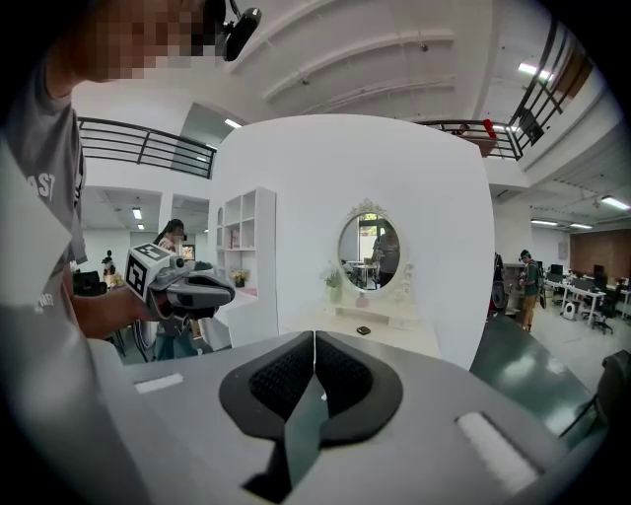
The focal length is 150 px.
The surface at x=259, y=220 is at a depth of 1.45 meters.
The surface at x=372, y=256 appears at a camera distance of 1.09 meters.
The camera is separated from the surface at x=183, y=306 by 0.18 meters.
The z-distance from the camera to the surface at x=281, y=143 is 1.53 meters.
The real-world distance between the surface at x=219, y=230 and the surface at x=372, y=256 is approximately 1.98 meters.
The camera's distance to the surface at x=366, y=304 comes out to 1.05 meters.
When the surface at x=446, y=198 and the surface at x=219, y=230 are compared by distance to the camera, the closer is the surface at x=446, y=198.
